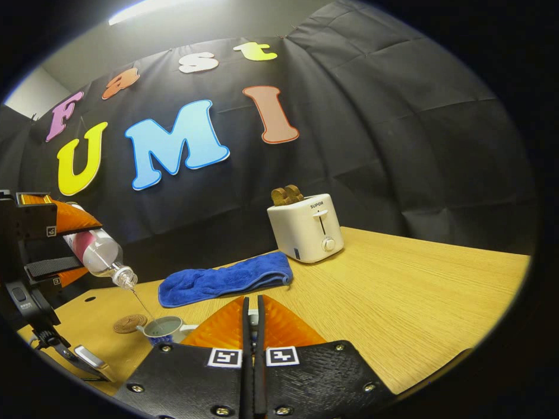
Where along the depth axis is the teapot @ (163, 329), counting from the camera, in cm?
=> 16.3 centimetres.
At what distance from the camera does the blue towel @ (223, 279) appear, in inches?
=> 16.2 inches.
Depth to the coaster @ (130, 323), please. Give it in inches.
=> 9.2 inches.
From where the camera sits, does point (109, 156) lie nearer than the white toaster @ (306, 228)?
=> No.
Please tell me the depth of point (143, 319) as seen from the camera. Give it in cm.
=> 26.2 centimetres.
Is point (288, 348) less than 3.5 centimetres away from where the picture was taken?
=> No.
